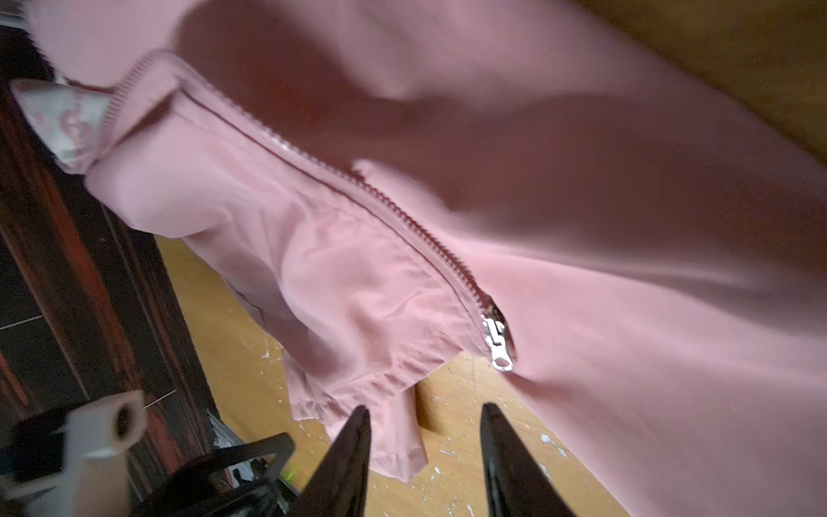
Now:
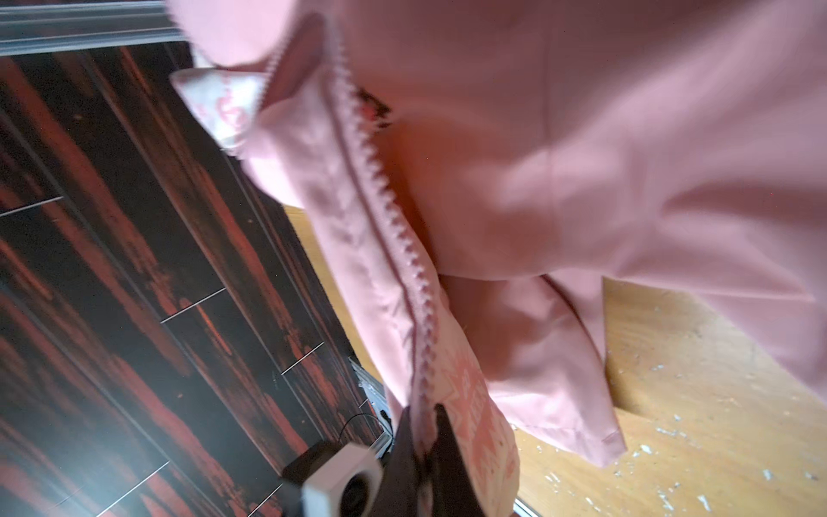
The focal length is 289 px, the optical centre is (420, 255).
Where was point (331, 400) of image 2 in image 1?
[171, 462]
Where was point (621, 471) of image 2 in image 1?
[427, 496]
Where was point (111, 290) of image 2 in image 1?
out of view
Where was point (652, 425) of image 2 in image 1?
[437, 448]
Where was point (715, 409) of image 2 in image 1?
[465, 428]
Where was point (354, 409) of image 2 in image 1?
hidden
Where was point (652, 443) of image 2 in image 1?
[440, 464]
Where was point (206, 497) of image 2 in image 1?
out of view
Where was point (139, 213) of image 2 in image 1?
out of view
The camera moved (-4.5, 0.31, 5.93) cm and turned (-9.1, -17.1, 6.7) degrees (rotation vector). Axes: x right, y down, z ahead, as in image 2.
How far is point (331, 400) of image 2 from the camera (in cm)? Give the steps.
Match in image 1: (171, 462)
Lens distortion: small, but non-square pixels can throw off triangulation
Depth by eye ≈ 76.8 cm
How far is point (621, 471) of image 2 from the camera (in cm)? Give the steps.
Match in image 1: (427, 496)
Lens distortion: small, but non-square pixels can throw off triangulation
Depth by eye ≈ 22.3 cm
